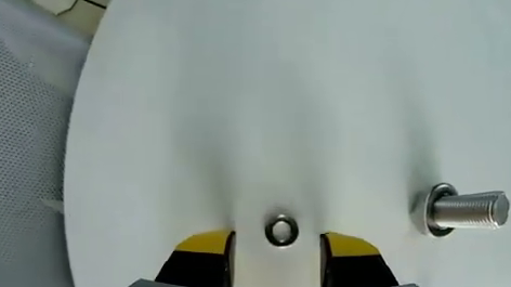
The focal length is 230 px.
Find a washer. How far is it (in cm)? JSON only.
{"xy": [282, 230], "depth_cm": 12.4}
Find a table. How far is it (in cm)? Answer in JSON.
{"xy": [239, 34], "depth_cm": 16.0}
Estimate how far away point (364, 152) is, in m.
0.137
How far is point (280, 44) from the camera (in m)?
0.158
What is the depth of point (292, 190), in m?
0.131
